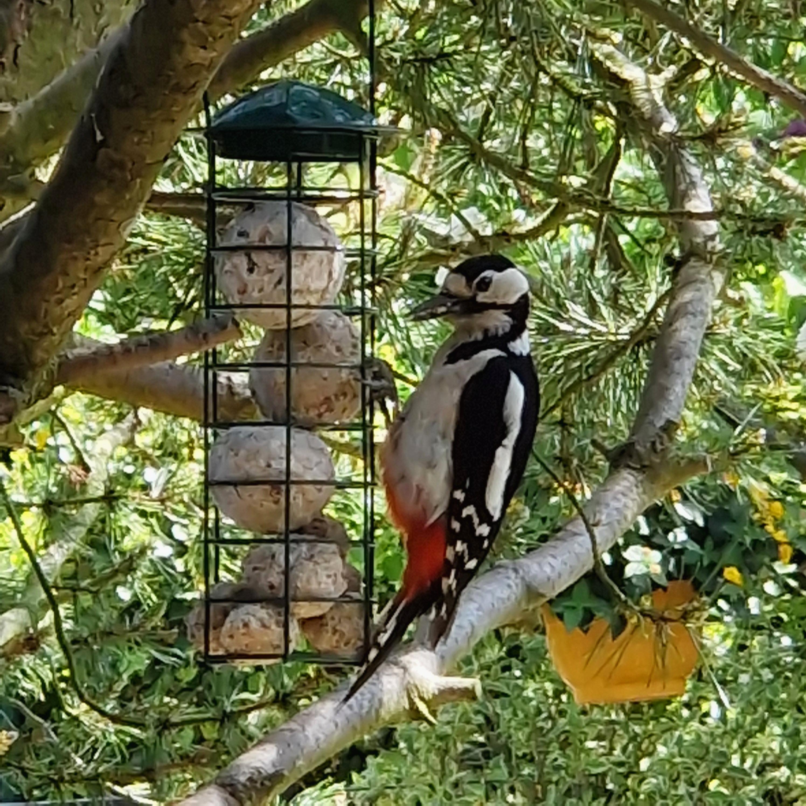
Prompt: 1.2 inches: is the fat ball in feeder seen at (273, 263) wider than that? Write 1 for yes and 0 for no.
Response: 1

Prompt: would the great spotted woodpecker be more than 6 inches across
Write 1 for yes and 0 for no.
Response: 0

Prompt: Need depth of the green feeder roof from the camera. Give it in inches.
Response: 41.9 inches

Prompt: Quick question, how long is the green feeder roof? Give it in inches.
Response: 3.3 inches

Prompt: Before I go further, how long is the great spotted woodpecker? Give it in inches.
Response: 9.8 inches

Prompt: Which one's further back, the great spotted woodpecker or the fat ball in feeder seen at (273, 263)?
Response: the great spotted woodpecker

